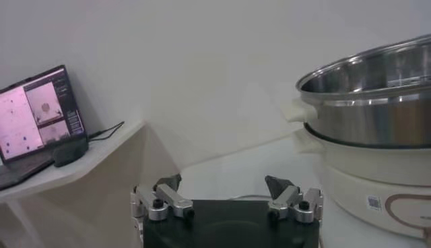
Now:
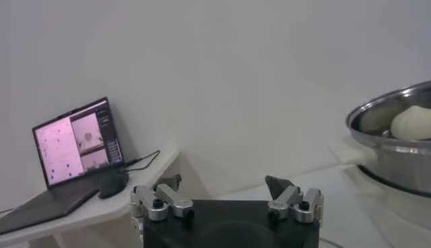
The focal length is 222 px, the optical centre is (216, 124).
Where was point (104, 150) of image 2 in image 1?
[63, 121]
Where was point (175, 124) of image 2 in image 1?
[139, 94]
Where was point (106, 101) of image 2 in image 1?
[64, 69]
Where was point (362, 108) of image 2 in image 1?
[314, 74]
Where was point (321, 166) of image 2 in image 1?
[282, 135]
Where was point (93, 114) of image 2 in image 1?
[50, 84]
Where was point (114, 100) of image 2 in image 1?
[72, 67]
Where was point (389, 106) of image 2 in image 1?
[337, 73]
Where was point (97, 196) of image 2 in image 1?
[53, 165]
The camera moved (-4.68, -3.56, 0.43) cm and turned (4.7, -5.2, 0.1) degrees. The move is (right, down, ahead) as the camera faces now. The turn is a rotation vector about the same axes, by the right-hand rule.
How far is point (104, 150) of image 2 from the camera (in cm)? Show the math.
In image 1: (63, 121)
Lens distortion: small
With the camera's turn undone = (63, 121) rotated by (-4.7, 5.2, -0.1) degrees = (91, 139)
Parallax in x = 91 - 104 = -13 px
Pixels from centre = 91 - 216 = -125 px
Depth = (focal length * move right - pixels from centre * move ahead) / parallax = (222 * (-4.68) - (-125) * 0.43) / (-13) = (-1038.96 - (-53.75)) / (-13) = -985.21 / (-13) = 75.8 cm
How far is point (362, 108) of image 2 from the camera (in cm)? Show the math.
In image 1: (314, 74)
Lens distortion: small
With the camera's turn undone = (314, 74) rotated by (-4.7, 5.2, -0.1) degrees = (337, 91)
Parallax in x = 337 - 362 = -25 px
Pixels from centre = 337 - 216 = 121 px
Depth = (focal length * move right - pixels from centre * move ahead) / parallax = (222 * (-4.68) - 121 * 0.43) / (-25) = (-1038.96 - 52.03) / (-25) = -1090.99 / (-25) = 43.6 cm
